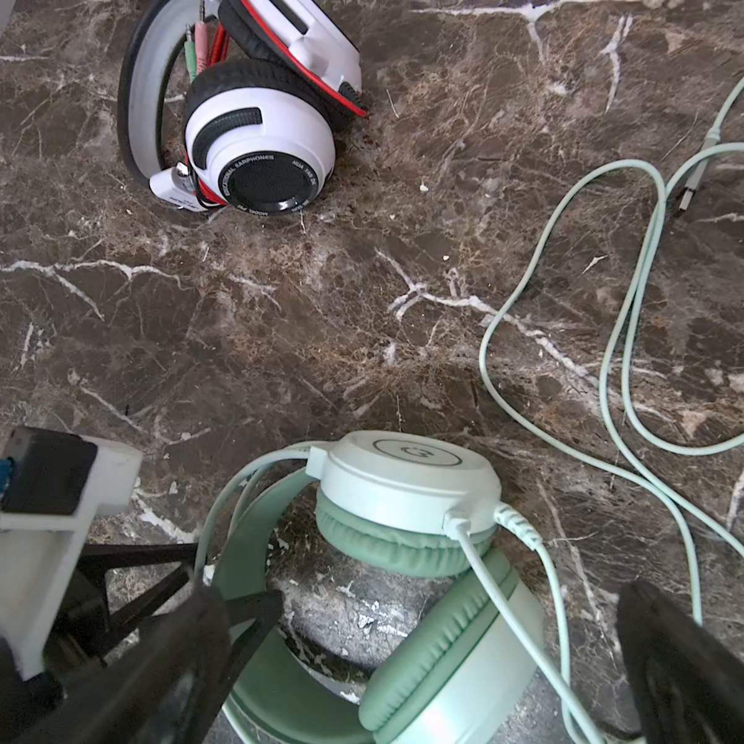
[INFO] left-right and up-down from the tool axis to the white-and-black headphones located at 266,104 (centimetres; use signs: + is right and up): [-9, 11]
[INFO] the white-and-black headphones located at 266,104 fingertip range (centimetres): 27
